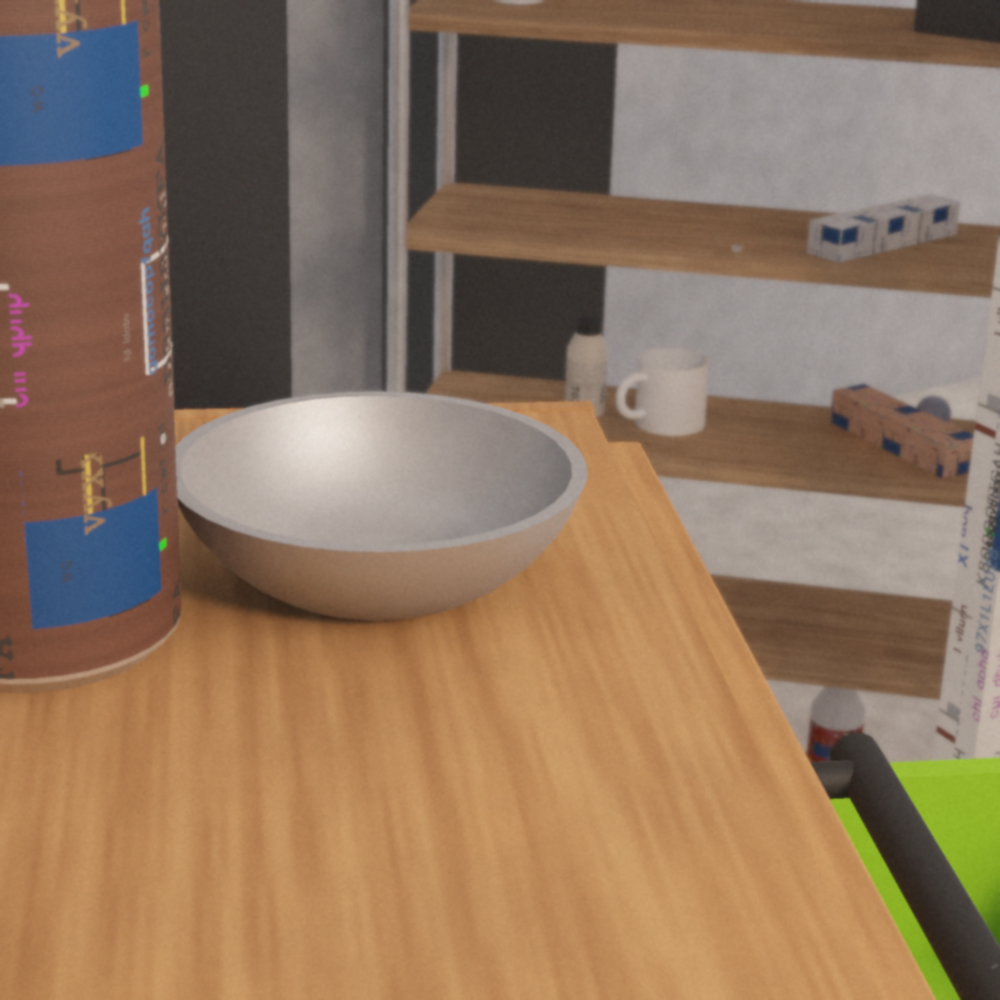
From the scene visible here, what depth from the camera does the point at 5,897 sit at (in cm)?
30.7

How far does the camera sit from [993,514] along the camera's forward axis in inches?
65.14

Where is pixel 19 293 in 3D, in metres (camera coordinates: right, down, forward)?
(-0.078, -0.034, 0.332)

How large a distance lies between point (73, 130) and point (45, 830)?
0.111m

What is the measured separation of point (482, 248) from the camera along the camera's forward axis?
2.130m

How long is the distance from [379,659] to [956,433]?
187.0 centimetres

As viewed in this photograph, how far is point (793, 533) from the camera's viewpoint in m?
3.188

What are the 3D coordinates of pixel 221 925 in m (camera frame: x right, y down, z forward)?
(-0.041, 0.063, 0.301)

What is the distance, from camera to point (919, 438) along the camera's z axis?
2182 mm

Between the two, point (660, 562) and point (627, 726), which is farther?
point (660, 562)

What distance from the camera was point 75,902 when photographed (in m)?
0.306

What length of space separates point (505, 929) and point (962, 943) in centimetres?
10.7

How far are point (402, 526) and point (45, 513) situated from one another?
0.097 metres

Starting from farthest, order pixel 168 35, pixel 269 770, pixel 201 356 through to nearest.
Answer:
pixel 201 356, pixel 168 35, pixel 269 770

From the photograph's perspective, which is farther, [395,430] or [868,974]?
[395,430]

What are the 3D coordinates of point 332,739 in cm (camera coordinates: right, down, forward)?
(-2.9, 4.1, 35.2)

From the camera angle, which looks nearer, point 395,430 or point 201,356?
point 395,430

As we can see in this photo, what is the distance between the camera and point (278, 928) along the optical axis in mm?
301

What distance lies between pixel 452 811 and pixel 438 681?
4.4cm

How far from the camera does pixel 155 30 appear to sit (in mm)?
339

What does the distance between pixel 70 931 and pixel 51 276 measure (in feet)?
0.346

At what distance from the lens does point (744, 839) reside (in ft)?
1.073

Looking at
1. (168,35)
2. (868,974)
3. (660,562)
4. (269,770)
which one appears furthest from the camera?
(168,35)
